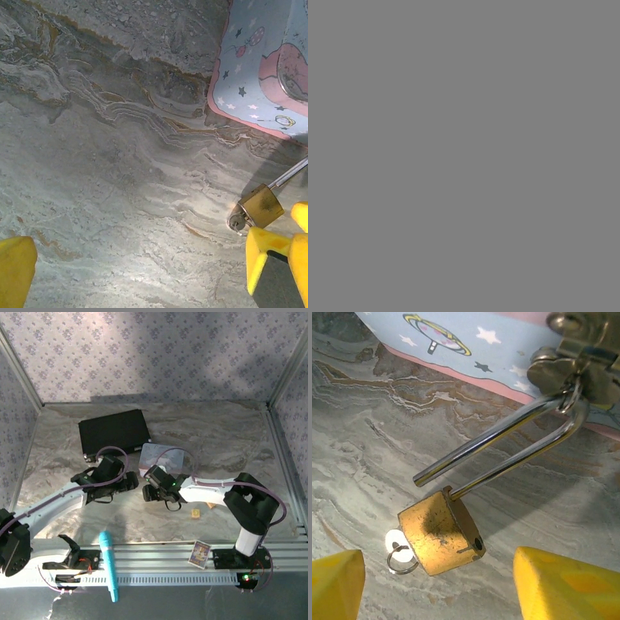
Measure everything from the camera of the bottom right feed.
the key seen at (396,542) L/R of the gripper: Left
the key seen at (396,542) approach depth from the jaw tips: 0.02 m
